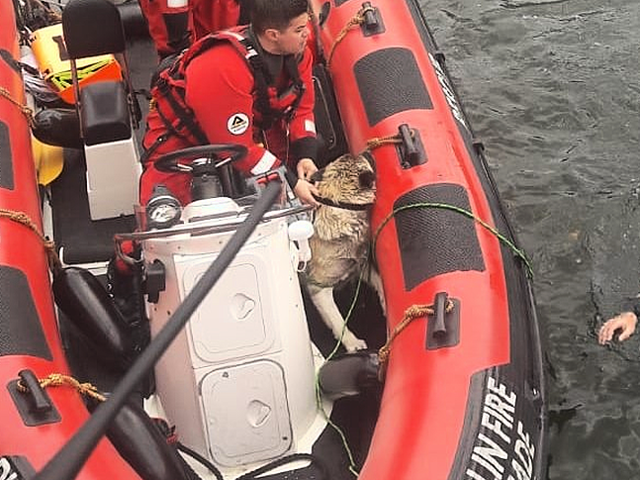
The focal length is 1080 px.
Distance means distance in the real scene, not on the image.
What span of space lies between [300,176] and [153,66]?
1.74 m

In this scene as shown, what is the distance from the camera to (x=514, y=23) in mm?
6559

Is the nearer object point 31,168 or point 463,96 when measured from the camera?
point 31,168

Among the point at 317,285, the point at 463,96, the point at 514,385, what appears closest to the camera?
the point at 514,385

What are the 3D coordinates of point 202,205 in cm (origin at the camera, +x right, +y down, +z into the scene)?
(-36, -11, 333)

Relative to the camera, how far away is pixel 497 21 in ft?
21.7

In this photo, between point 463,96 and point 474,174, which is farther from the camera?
point 463,96

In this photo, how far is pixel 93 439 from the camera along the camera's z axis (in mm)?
1737

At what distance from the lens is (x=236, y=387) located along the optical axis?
3.31 m

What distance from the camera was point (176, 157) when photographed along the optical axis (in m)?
3.45

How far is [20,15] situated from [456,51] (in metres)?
2.52

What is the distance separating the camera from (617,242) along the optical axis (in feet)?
15.6

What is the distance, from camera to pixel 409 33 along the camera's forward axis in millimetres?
4596

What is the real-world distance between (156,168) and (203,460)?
951 millimetres

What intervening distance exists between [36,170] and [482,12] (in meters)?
3.38

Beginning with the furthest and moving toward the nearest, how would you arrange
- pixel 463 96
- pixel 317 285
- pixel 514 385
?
pixel 463 96 → pixel 317 285 → pixel 514 385

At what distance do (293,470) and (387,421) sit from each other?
398mm

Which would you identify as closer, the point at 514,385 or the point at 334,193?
the point at 514,385

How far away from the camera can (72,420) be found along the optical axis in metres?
3.12

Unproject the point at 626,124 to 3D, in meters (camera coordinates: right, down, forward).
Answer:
(1.58, -0.60, 5.52)

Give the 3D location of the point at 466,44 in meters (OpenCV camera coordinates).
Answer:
(0.88, -1.18, 6.46)

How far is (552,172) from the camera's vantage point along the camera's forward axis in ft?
17.4

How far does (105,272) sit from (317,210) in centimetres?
92
